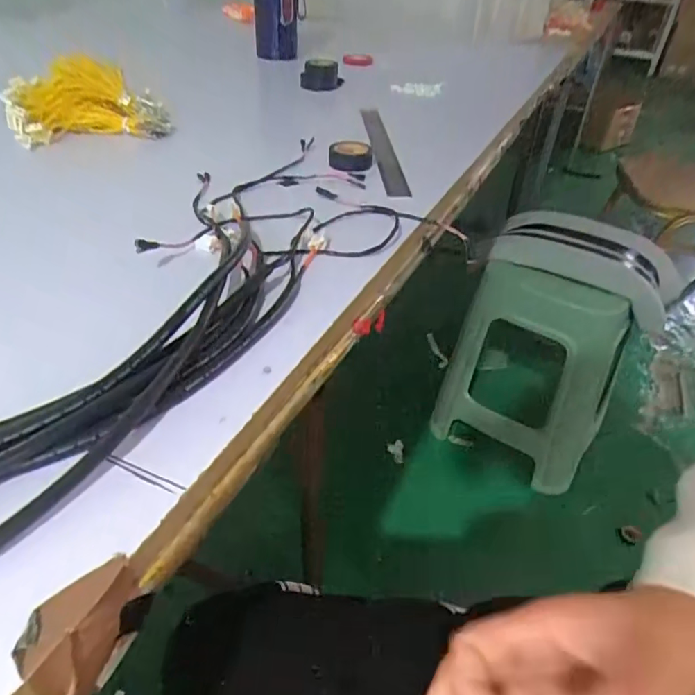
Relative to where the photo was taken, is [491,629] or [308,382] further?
[308,382]

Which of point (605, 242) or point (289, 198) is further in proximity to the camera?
point (605, 242)

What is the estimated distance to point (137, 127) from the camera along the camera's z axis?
2.171 feet

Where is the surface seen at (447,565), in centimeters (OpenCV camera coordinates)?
(24.6, 53.5, 132.2)

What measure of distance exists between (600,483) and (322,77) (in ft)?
3.661

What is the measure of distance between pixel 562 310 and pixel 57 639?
1.009 metres

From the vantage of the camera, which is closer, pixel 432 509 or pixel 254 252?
pixel 254 252

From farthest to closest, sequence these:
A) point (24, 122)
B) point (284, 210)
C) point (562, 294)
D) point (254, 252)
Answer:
point (562, 294) > point (24, 122) > point (284, 210) > point (254, 252)

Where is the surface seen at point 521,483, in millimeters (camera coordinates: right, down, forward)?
(407, 318, 1259)

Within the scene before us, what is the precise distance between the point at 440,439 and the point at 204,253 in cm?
97.0

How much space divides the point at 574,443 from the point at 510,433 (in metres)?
0.145

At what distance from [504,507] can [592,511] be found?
0.217 m

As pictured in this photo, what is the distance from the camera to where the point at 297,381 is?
1.086ft

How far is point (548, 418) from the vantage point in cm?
115.7

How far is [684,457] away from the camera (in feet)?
4.442

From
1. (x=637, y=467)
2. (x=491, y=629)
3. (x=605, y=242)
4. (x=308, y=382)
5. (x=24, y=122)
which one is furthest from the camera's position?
(x=637, y=467)

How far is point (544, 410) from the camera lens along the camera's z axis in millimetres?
1155

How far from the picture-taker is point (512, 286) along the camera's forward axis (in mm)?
1074

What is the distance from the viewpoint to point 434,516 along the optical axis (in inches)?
51.53

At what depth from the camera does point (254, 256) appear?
0.438m

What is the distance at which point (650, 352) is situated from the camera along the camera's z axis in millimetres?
1654

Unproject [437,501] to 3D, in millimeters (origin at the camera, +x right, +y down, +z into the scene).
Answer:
(218, 373, 1311)

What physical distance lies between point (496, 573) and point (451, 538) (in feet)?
0.472
